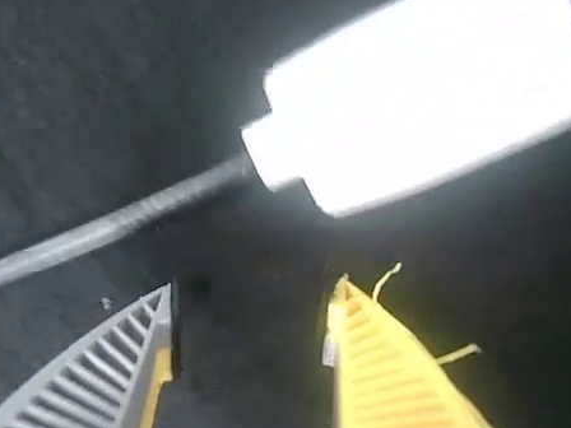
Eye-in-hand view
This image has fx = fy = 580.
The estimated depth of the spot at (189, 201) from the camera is 4.7 in.
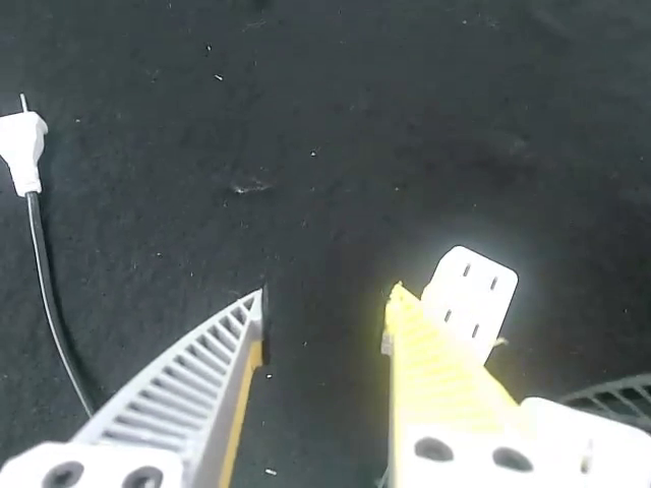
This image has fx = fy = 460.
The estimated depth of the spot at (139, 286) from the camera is 7.8 in.
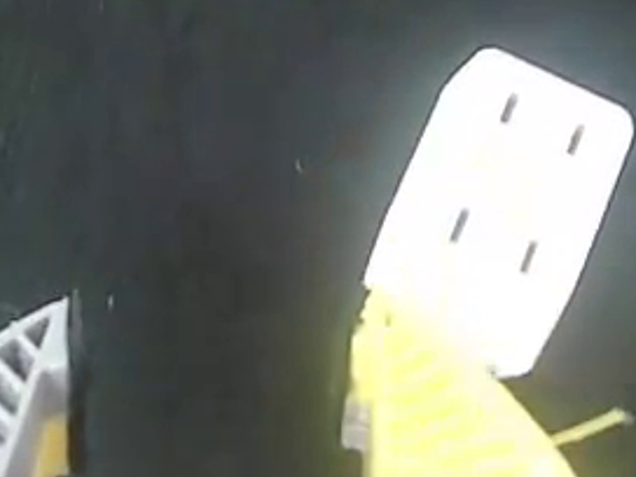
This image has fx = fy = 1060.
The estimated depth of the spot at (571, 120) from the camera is 7.1 in.
